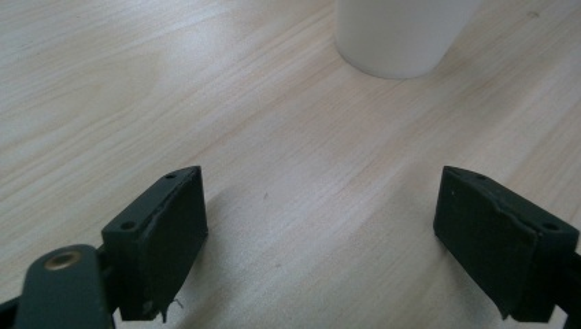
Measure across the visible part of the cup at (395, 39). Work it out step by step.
Real size ≈ 5.0 cm
Opposite edges: (336, 39), (454, 39)
Size in pixels = 454 − 336 = 118 px
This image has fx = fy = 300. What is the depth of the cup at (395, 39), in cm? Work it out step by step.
Depth = focal length × real size ÷ size in pixels = 300 × 5.0 ÷ 118 = 12.7 cm
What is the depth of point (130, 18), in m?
0.158
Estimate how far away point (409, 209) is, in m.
0.107
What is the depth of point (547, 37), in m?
0.151
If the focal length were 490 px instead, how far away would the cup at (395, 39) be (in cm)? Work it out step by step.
Depth = focal length × real size ÷ size in pixels = 490 × 5.0 ÷ 118 = 20.8 cm
